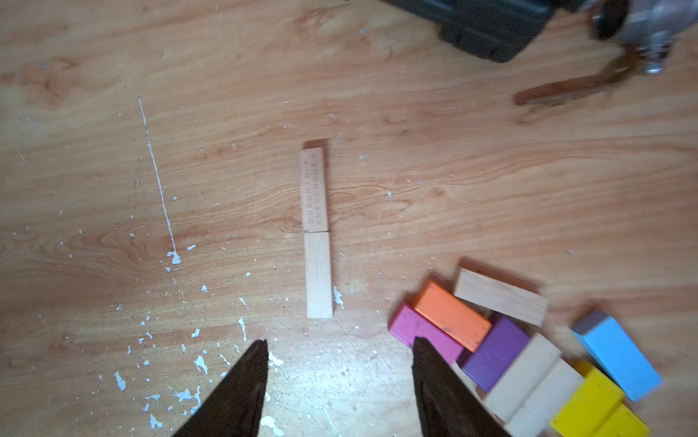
(1) Camera distance of point (565, 77)? I need it in inches.
Solution: 9.0 inches.
(2) what is distance of point (521, 245) to the camera
I need it in inches.
Solution: 9.0 inches.
(3) quick q: point (311, 310) under 5.5 inches from the cam? Answer yes or no.
Solution: No.
